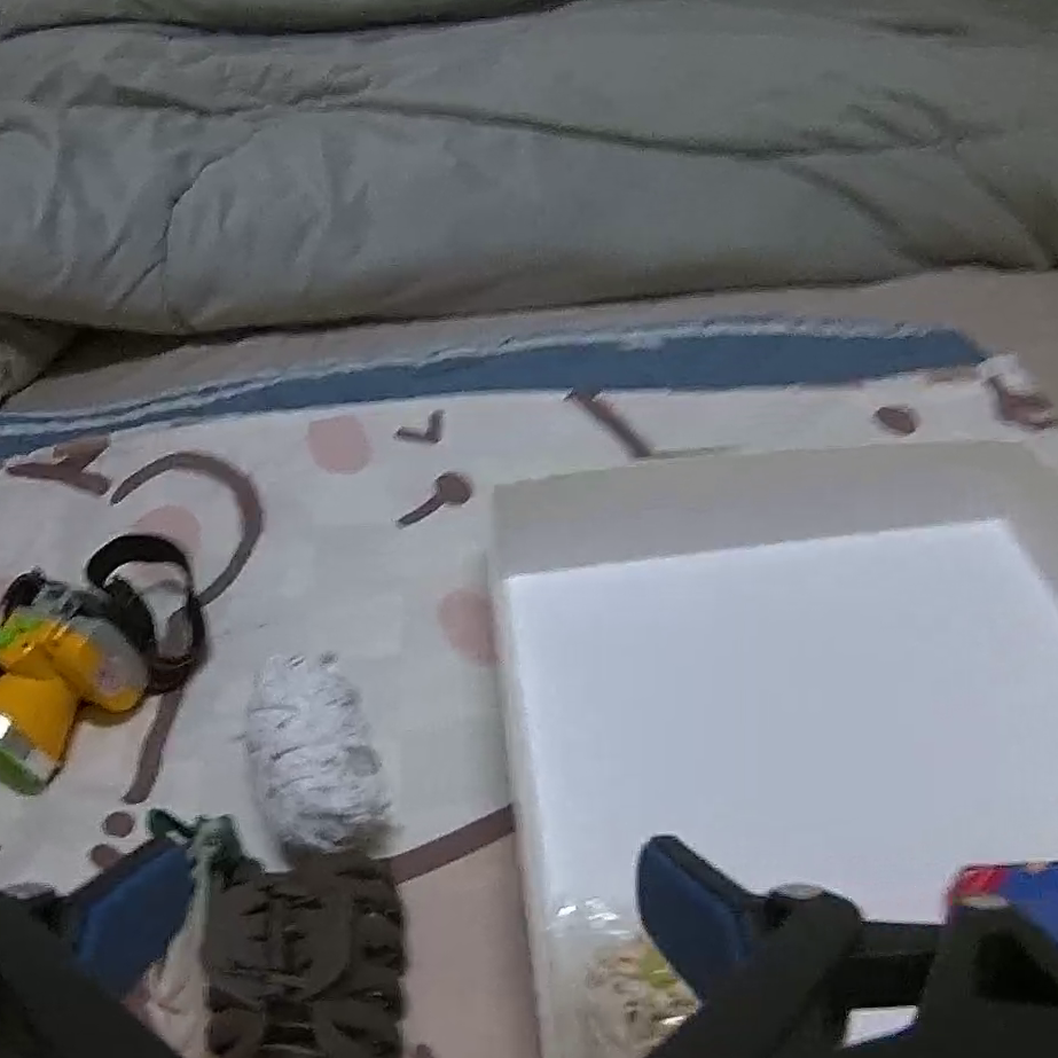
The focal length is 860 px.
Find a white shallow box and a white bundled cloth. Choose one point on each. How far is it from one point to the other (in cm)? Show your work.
White shallow box: pixel (863, 672), depth ≈ 32.2 cm
White bundled cloth: pixel (316, 775), depth ≈ 28.4 cm
Difference across the image ≈ 22.1 cm
Depth difference = 32.2 − 28.4 = 3.8 cm
Distance = √(difference across the image² + depth difference²) = √(22.1² + 3.8²) = 22.4 cm
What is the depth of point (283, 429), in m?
0.448
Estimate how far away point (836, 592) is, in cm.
35.3
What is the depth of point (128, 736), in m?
0.362
